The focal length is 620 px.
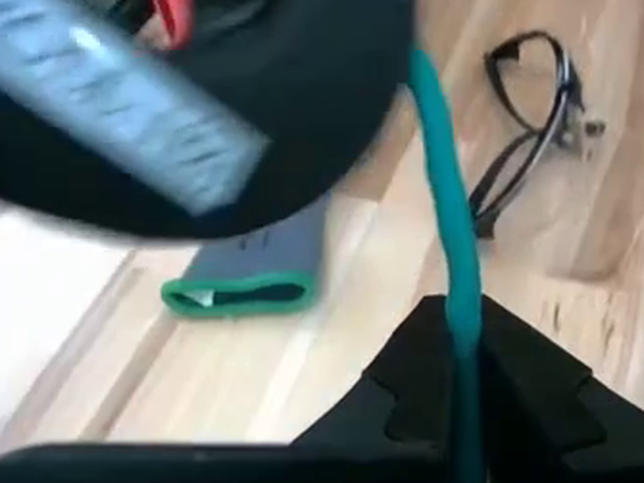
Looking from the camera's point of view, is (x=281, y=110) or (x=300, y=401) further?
(x=300, y=401)

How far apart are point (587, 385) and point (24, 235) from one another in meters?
0.40

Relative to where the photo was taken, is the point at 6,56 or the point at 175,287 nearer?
the point at 6,56

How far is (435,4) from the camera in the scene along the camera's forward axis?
1.442ft

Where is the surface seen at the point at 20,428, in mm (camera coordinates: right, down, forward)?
(-142, 88, 313)

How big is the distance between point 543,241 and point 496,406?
0.775ft

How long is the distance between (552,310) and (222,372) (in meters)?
0.15

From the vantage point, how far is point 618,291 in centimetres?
26.7

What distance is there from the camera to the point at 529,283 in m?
0.28

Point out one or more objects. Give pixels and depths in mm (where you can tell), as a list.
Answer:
- black reel (110, 41): 65 mm
- thin black cord (531, 104)

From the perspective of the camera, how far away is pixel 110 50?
0.214 ft

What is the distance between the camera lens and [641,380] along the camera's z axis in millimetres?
241

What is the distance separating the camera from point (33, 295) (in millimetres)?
367

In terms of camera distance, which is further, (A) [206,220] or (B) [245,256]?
(B) [245,256]

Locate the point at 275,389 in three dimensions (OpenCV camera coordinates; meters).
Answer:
(-0.020, 0.067, 0.287)

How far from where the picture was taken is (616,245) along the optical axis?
0.28 m

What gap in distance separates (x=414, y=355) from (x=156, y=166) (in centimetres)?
3.8

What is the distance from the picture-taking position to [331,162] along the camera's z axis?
0.08 meters
